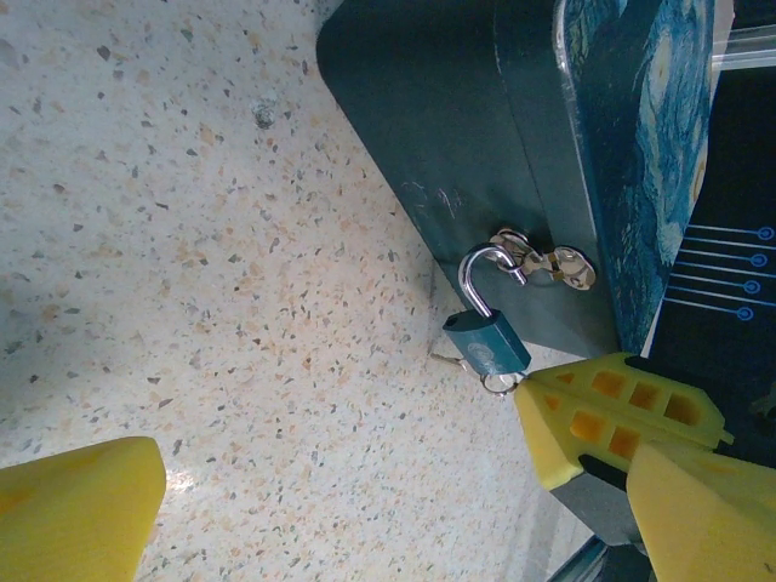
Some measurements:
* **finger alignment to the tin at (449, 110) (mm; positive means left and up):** (-14, +59)
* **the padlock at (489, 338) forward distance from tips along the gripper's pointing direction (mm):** 74
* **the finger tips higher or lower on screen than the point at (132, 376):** lower
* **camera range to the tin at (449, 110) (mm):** 124
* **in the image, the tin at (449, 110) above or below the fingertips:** above
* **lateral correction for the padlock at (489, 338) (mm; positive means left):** -33
